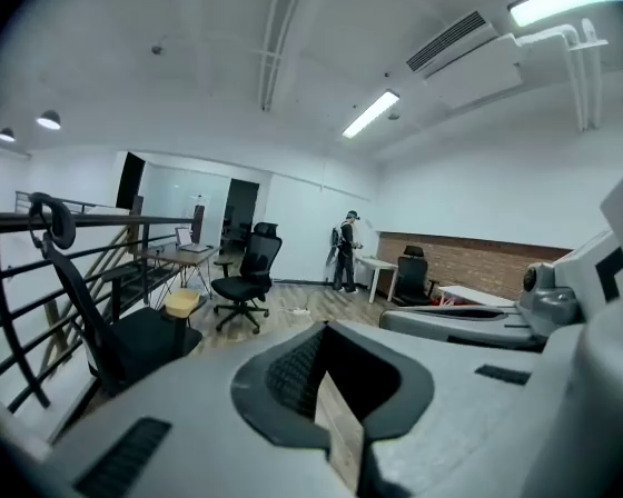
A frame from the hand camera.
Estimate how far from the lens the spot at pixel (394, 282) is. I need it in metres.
3.20 meters
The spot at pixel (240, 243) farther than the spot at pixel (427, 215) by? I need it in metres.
2.48 meters
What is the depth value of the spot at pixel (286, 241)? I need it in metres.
3.40 meters
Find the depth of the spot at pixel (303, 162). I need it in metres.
3.21 meters
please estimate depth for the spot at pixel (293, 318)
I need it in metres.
2.14 meters
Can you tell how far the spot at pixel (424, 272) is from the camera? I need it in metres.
2.48 meters
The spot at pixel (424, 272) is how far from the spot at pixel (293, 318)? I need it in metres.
2.21 meters
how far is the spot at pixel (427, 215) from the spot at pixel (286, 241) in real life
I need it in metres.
2.72 meters
